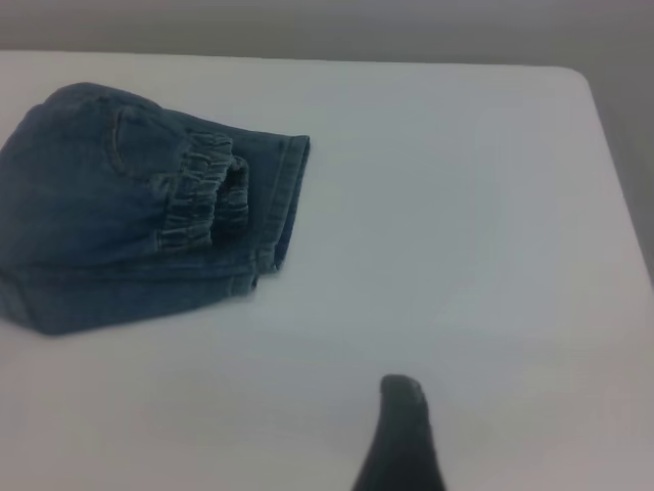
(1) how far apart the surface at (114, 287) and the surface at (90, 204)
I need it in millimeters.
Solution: ~78 millimeters
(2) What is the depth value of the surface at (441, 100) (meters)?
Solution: ~0.69 meters
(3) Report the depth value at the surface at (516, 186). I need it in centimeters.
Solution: ~60 centimeters
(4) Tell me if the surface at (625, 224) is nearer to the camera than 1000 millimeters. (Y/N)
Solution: Y
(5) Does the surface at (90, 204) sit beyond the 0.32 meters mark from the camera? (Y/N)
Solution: Y
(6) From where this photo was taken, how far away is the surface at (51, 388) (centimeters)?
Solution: ~47 centimeters
